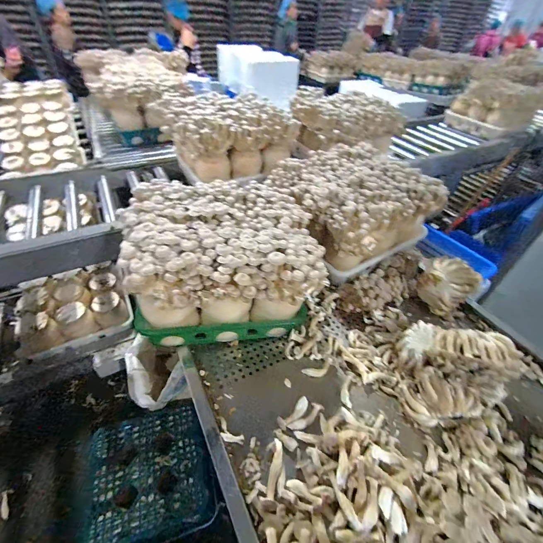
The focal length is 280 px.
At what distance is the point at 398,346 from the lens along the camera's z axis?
0.761 metres

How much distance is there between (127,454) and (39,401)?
0.623 metres

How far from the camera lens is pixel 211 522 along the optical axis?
3.567 feet

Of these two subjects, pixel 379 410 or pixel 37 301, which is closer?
pixel 379 410

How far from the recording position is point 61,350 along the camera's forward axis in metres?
1.317

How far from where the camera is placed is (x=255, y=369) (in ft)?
2.493

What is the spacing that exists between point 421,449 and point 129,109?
1.942 m

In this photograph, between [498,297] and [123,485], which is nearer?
[123,485]

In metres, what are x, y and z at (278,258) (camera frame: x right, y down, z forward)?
(0.015, -0.028, 0.627)

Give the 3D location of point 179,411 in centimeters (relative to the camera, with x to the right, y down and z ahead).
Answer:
(-40.2, 61.3, 124.8)

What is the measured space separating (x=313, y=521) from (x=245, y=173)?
1128 millimetres

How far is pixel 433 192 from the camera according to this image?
93.1 cm

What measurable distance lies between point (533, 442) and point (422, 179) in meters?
0.779

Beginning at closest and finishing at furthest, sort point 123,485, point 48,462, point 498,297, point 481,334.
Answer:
point 481,334, point 123,485, point 48,462, point 498,297

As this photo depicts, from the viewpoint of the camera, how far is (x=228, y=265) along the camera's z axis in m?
0.604

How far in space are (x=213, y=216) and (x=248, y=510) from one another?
63.5 centimetres

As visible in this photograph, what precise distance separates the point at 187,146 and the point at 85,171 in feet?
2.002

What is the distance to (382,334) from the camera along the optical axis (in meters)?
0.827

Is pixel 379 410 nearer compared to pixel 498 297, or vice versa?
pixel 379 410

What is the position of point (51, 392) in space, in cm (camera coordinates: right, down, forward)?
(-109.9, 60.4, 142.5)

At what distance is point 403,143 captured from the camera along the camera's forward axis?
6.424 feet

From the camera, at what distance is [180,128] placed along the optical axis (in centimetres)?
107.2

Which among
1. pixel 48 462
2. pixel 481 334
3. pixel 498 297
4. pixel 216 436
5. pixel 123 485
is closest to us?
pixel 216 436
